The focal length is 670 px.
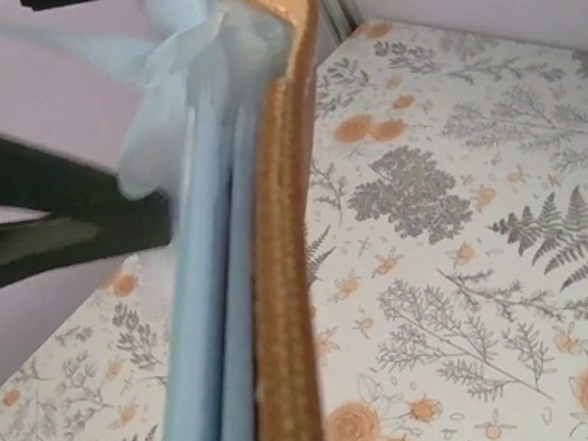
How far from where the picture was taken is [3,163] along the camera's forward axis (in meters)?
0.123

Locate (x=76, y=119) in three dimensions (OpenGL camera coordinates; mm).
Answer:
(-226, 104, -675)

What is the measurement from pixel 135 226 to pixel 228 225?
6.0 centimetres

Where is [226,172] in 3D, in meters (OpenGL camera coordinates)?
(-0.009, 0.006, -0.091)

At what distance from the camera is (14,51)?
615 mm

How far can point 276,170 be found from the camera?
0.088 m

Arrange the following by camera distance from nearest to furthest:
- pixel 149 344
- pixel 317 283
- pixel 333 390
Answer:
pixel 333 390 < pixel 317 283 < pixel 149 344

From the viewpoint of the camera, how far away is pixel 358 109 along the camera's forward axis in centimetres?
71.1

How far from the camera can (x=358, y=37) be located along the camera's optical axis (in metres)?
0.799

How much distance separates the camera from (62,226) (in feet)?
0.470

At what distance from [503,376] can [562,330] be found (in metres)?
0.050

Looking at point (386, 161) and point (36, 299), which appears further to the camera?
point (36, 299)

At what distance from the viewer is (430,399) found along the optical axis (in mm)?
462

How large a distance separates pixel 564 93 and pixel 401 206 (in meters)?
0.166

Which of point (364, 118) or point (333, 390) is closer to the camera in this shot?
point (333, 390)

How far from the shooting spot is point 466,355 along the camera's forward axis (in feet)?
1.554

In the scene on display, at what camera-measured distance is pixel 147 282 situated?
67.2 cm

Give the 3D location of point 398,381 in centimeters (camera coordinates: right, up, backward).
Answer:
(7.4, -11.6, -48.2)

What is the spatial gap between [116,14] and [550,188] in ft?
1.418

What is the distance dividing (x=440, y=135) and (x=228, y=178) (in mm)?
563

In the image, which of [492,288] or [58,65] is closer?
[492,288]

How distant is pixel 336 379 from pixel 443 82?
12.90 inches

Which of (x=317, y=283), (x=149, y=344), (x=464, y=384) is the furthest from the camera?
(x=149, y=344)
